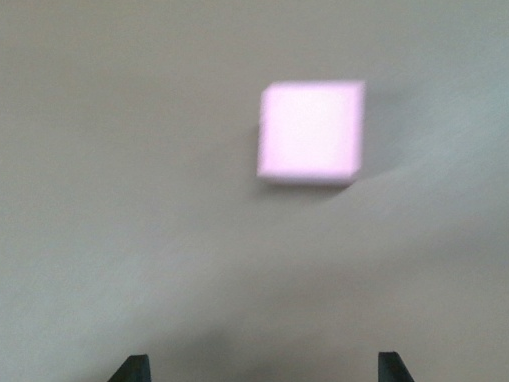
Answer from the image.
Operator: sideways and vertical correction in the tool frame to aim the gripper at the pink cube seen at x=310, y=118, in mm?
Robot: It's 24 mm to the right and 114 mm up in the gripper's frame.
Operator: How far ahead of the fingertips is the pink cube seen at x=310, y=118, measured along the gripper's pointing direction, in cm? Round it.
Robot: 10 cm along the approach axis.
